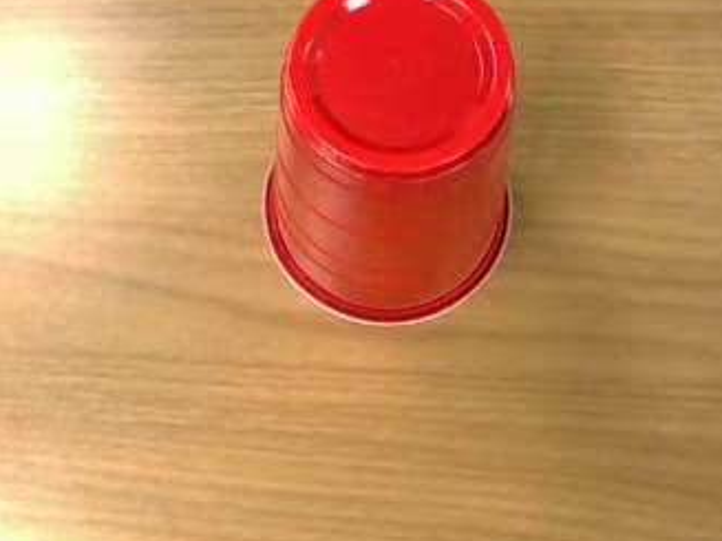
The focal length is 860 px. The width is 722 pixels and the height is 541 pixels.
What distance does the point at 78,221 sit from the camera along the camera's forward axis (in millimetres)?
339

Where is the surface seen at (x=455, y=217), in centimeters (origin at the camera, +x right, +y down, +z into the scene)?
(2.8, -1.6, 26.2)

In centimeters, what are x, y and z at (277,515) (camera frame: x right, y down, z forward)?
(-3.1, 9.0, 31.0)

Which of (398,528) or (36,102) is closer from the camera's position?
(398,528)

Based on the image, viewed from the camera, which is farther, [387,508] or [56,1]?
[56,1]

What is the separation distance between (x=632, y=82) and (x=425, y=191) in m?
0.16

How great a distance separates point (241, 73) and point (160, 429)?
149 mm

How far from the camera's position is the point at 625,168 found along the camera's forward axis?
1.127 ft

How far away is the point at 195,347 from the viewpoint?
32.6 centimetres

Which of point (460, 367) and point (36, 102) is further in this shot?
point (36, 102)

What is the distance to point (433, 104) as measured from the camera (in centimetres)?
23.1

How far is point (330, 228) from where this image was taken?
0.883 ft

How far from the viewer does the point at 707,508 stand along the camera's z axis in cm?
31.1

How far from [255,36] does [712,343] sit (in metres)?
0.22

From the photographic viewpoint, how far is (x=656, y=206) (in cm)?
34.0

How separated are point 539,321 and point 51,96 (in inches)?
8.60

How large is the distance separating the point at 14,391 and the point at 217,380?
0.08m

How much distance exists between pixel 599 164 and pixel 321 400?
14.3 cm

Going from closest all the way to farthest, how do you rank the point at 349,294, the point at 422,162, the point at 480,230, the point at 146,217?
the point at 422,162 → the point at 480,230 → the point at 349,294 → the point at 146,217

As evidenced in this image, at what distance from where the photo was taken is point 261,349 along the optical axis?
0.33 meters

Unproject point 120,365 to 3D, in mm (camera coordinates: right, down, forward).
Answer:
(-93, 37, 324)

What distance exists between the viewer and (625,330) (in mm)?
327

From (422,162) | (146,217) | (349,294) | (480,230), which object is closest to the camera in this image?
(422,162)
